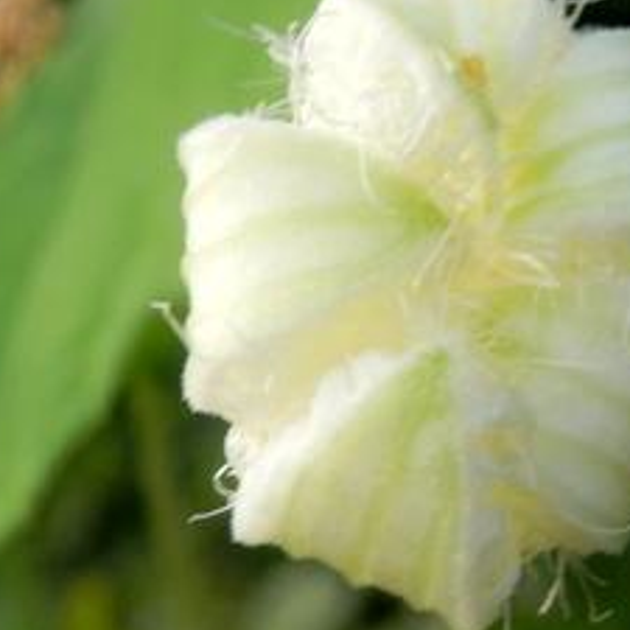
please estimate depth for the flower petal at x=289, y=245
(Unit: m) Digits only.
0.092
please estimate depth for the spot at pixel x=567, y=446
(Unit: m) Digits only.
0.093
please estimate depth for the spot at pixel x=331, y=309
(Unit: m) Digits only.
0.093
please estimate depth for the spot at pixel x=424, y=247
(Unit: m) Digits only.
0.095
please estimate depth for the spot at pixel x=382, y=519
(Unit: m) Digits only.
0.090
